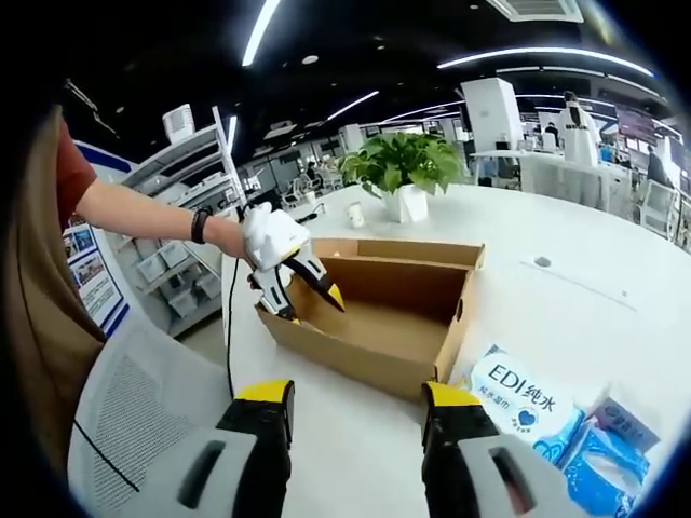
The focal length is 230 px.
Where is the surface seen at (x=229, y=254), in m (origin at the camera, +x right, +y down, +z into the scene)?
(-0.198, -0.038, 0.314)

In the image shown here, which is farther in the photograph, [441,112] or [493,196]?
[441,112]

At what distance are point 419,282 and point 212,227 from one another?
32.8cm

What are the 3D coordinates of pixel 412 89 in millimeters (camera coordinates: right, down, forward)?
(1371, -4630, 3993)

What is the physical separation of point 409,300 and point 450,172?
1.456 feet

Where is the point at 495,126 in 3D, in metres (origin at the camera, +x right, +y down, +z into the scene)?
(3.137, -3.452, 3.597)

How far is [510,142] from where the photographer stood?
3.533 meters

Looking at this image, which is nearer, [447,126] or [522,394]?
[522,394]

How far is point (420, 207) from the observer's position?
0.701 metres

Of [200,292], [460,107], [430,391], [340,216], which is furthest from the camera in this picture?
[460,107]

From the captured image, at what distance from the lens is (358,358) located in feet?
0.785

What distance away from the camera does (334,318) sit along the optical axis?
0.401 meters

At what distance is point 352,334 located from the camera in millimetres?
354

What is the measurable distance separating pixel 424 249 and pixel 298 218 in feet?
3.228

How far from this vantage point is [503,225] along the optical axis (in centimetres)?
54.1

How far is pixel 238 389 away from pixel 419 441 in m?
0.289

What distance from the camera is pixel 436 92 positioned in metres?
4.161

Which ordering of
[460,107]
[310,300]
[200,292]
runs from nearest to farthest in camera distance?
[310,300], [200,292], [460,107]

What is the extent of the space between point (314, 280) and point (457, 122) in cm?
653.5

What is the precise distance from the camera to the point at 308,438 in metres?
0.219

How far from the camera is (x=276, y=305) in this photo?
30.5 cm

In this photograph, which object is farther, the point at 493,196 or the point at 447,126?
the point at 447,126

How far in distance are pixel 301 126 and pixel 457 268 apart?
6.496m
